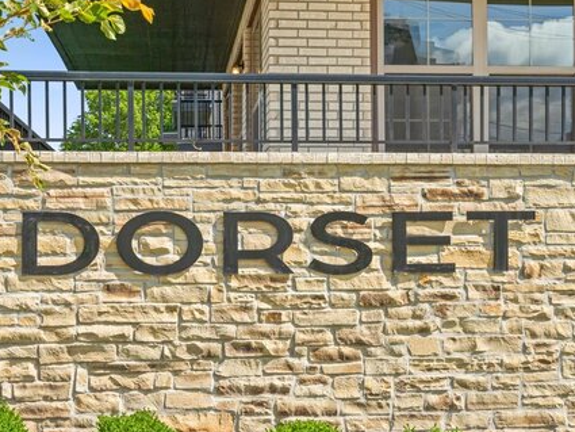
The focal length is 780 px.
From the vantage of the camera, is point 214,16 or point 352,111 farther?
point 214,16

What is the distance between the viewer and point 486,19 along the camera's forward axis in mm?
8083

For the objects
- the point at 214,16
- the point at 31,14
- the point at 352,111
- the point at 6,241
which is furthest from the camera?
the point at 214,16

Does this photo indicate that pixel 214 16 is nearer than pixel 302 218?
No

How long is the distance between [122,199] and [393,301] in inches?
83.4

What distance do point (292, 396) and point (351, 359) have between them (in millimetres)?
505

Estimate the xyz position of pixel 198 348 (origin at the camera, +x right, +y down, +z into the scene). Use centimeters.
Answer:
(-65, 97, 566)

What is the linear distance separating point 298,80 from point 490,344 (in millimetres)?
2438

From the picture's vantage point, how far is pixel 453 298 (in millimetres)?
5823

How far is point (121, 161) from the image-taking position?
563 centimetres

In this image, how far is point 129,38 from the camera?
1231 cm

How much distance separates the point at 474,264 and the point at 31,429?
3.45 metres

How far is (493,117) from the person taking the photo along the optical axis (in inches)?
320

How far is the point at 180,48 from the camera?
1342cm

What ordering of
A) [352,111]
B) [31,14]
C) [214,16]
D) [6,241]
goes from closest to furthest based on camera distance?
[31,14] < [6,241] < [352,111] < [214,16]

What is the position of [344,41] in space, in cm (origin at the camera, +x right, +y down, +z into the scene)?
(55, -170, 768)

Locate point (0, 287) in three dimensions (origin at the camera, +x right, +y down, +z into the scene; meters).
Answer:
(-2.06, 0.51, 5.54)

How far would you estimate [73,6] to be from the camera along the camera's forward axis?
319cm

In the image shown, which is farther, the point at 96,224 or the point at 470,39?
the point at 470,39

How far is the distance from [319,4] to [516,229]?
3145 millimetres

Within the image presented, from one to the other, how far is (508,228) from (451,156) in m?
0.69

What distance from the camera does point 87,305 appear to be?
18.3 ft

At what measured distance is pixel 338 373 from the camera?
18.8 ft
